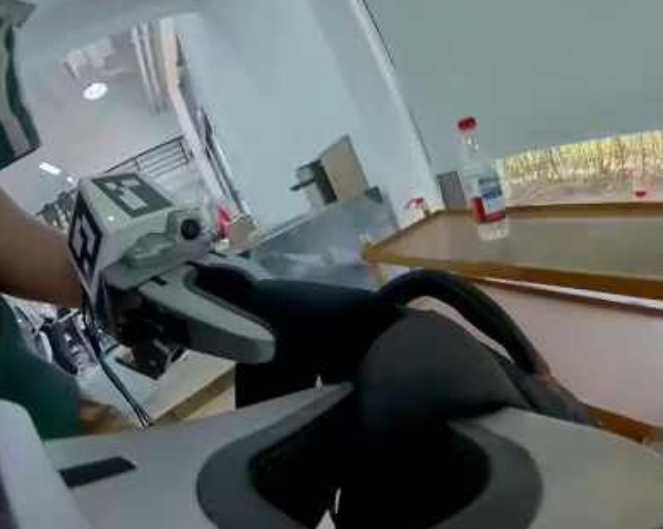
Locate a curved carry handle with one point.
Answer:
(480, 303)

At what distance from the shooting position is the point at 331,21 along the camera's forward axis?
74.9cm

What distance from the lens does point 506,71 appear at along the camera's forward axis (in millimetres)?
528

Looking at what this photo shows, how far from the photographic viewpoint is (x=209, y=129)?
4574 millimetres

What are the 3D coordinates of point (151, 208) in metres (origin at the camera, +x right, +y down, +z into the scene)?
(-0.147, -0.044, 0.191)

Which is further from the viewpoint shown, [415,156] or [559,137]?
[415,156]

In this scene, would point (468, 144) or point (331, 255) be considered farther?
point (331, 255)

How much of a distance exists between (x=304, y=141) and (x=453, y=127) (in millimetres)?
759

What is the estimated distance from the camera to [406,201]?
949mm

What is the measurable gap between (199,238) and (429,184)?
972 millimetres

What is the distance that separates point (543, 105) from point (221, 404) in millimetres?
1984

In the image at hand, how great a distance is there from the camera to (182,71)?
15.904ft

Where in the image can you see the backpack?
(420,348)

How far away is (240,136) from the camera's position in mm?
2116

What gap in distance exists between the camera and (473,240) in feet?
1.601

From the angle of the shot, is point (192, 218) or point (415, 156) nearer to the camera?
point (192, 218)

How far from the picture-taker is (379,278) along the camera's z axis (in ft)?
2.357

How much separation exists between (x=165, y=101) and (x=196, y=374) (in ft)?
25.390

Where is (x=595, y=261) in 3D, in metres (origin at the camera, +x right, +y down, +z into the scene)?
(0.355, -0.001, 0.244)
